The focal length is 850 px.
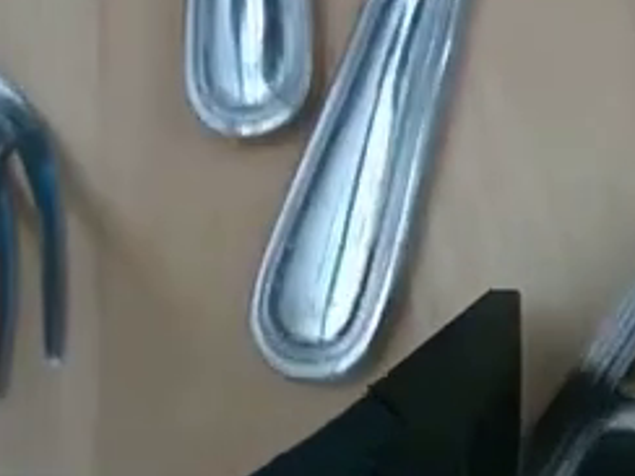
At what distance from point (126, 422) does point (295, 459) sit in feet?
0.22

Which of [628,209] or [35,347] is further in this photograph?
[35,347]

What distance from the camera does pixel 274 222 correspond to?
0.416ft

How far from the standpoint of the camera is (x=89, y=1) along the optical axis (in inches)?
5.70

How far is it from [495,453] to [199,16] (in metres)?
0.08

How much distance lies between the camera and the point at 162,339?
0.13 metres

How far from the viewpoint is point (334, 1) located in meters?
0.13

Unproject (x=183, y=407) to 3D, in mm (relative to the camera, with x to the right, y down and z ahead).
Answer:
(-18, 24, 127)

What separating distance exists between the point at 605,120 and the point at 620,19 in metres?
0.02

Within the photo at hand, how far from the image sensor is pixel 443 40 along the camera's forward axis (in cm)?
12.1

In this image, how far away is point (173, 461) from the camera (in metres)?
0.13

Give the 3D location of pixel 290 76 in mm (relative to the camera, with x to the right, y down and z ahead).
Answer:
(-4, -24, 127)

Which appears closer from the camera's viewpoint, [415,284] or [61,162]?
[415,284]

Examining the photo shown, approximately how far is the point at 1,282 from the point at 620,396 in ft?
0.30

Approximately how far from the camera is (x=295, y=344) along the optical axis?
0.394 feet

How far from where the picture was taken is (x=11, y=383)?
13.6 cm

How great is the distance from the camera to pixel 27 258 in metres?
0.14

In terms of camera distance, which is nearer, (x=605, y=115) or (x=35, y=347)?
(x=605, y=115)

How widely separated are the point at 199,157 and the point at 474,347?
62mm

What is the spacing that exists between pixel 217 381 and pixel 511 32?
6.5cm

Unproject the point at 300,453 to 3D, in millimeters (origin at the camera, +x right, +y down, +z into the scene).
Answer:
(-1, 17, 68)
